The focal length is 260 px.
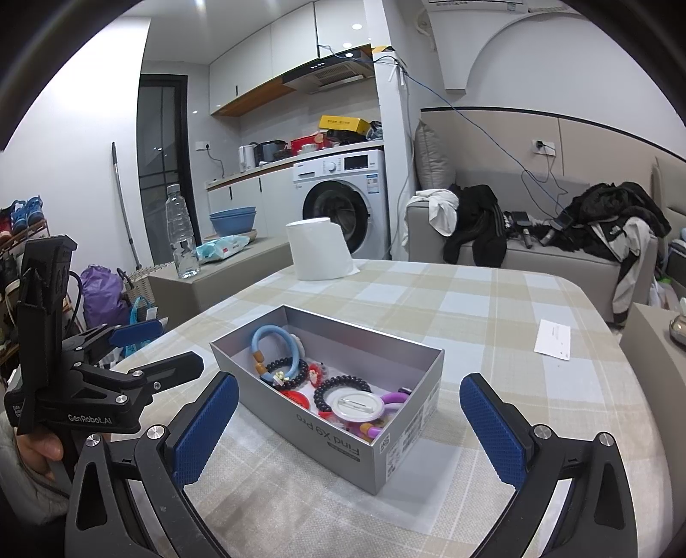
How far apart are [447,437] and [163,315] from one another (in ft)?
2.562

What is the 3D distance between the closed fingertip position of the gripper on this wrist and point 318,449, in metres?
0.075

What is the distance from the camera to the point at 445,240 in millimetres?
1107

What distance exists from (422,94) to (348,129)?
66.8cm

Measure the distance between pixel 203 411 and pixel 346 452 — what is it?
0.093 meters

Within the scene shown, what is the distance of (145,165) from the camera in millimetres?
1492

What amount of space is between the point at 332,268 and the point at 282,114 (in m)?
2.257

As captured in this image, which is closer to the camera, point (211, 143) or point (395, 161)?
point (395, 161)

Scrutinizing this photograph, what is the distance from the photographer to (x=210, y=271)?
0.533m

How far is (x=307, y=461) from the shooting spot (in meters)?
0.169

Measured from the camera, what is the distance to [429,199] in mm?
1118

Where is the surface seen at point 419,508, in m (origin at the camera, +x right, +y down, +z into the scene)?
(0.044, 0.135, 0.126)

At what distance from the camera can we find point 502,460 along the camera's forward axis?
0.209ft

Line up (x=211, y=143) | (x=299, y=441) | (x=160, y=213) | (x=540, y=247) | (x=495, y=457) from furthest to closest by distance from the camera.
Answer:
(x=211, y=143) > (x=160, y=213) > (x=540, y=247) > (x=299, y=441) > (x=495, y=457)

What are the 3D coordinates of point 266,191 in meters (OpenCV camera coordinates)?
(-0.624, -0.789, 1.777)

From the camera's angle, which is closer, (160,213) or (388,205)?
(388,205)

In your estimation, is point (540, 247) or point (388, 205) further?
point (388, 205)

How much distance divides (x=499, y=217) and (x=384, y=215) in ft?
2.081

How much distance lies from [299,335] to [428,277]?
0.314m

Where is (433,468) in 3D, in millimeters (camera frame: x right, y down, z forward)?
(59, 121, 154)

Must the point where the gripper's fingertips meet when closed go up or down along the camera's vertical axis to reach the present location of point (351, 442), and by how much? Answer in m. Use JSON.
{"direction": "down", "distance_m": 0.040}

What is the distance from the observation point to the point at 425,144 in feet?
4.049

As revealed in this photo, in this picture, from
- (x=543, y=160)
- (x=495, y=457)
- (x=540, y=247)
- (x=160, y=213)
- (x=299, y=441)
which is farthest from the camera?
(x=160, y=213)

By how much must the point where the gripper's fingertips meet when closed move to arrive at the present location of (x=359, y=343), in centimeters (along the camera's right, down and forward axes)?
(0.7, 0.5, 10.9)

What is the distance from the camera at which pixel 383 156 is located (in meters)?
1.307

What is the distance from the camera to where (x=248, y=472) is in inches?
6.25

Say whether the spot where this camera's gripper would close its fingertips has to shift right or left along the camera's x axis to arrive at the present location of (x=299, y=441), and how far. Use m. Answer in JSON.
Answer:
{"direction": "left", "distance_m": 0.039}
